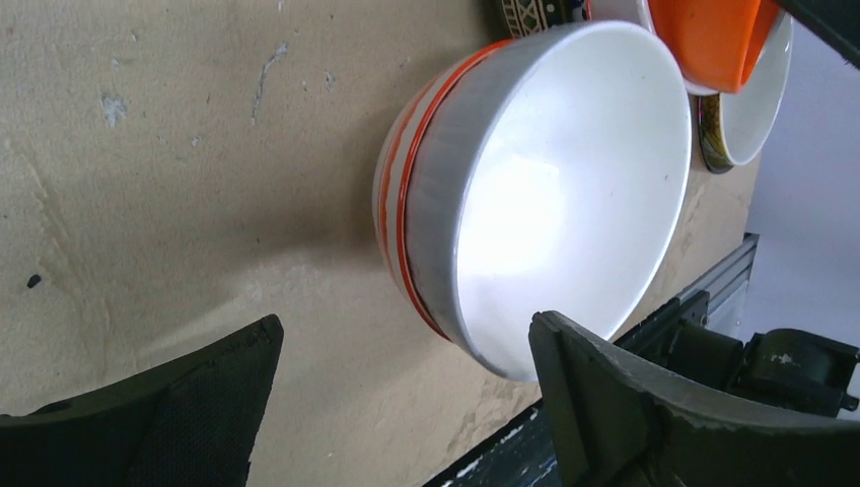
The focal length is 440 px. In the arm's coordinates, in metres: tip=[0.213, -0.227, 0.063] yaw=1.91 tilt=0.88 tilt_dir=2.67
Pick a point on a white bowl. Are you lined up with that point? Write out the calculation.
White bowl: at (539, 200)
Going straight down, the gripper lands at: (334, 280)
Error right in the image: about 0.075 m
Error up in the image: about 0.033 m
Image right, in the arm's axes = (cos(yaw), sin(yaw)) = (cos(1.91), sin(1.91)) = (-0.333, 0.943)
Image up, in the arm's axes = (-sin(yaw), cos(yaw)) = (-0.943, -0.333)
Move = error right * image right + error up * image up = 0.075 * (-0.333, 0.943) + 0.033 * (-0.943, -0.333) = (-0.056, 0.060) m
Goal = tip + move = (0.213, -0.227) + (-0.056, 0.060) = (0.157, -0.167) m
Distance to move = sqrt((-0.056)^2 + 0.060^2) = 0.082 m
Lined up (within 0.02 m)? 0.082 >= 0.02, so no
